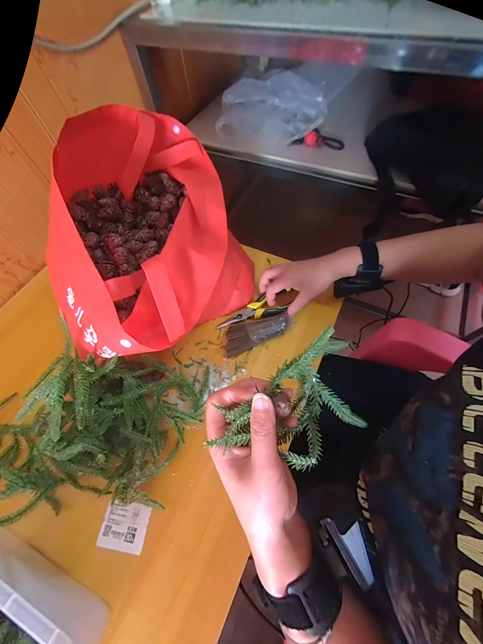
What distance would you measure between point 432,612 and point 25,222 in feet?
2.378

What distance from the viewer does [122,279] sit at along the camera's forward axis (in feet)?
0.895

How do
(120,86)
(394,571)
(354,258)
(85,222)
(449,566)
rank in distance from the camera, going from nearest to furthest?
1. (449,566)
2. (394,571)
3. (354,258)
4. (85,222)
5. (120,86)

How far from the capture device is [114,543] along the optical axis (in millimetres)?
297

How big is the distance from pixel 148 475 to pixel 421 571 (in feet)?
0.924

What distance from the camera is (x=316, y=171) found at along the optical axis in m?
0.553

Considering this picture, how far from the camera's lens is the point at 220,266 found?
1.070ft

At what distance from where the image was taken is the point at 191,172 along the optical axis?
0.399 m

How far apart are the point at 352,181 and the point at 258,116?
0.266 m

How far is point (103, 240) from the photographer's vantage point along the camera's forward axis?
398mm

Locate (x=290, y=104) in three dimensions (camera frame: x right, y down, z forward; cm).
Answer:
(10.9, -48.0, 52.6)

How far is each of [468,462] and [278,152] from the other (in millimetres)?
662

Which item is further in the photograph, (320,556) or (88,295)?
(88,295)

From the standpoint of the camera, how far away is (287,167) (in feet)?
1.846

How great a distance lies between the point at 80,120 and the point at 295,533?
0.524 meters

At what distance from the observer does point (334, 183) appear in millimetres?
539

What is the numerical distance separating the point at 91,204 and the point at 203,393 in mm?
373

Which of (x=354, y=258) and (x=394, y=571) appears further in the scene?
(x=354, y=258)

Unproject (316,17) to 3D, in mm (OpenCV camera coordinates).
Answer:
(147, -596, 467)

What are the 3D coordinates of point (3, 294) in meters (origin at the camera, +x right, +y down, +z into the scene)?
(-0.477, -0.055, 0.478)

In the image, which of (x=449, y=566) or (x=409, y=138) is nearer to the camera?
(x=449, y=566)

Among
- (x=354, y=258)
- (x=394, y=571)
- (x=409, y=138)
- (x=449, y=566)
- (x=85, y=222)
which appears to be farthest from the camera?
(x=409, y=138)

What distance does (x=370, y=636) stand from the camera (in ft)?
0.582
